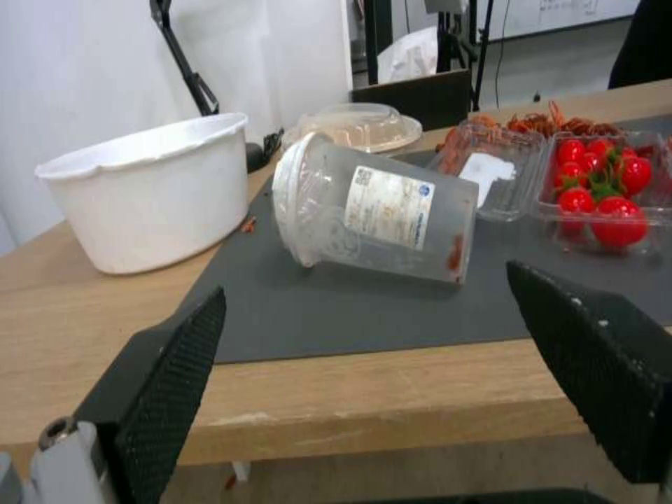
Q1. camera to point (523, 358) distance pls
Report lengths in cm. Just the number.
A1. 19.6

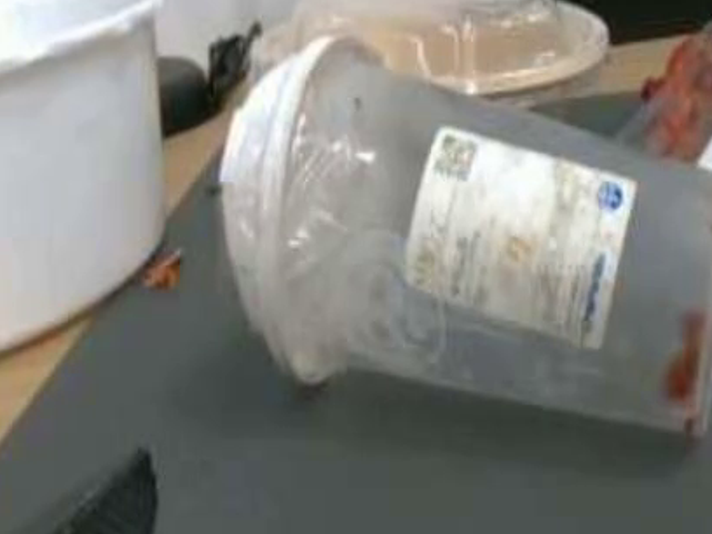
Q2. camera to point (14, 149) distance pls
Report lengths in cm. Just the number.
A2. 34.8

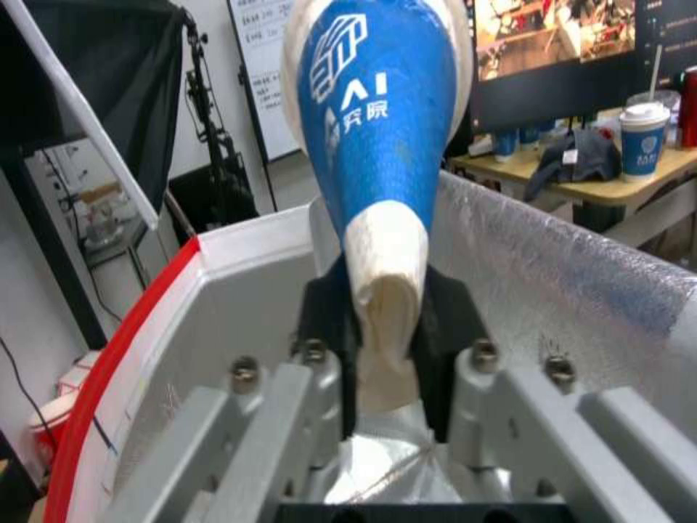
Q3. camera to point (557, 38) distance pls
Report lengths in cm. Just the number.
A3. 106.4

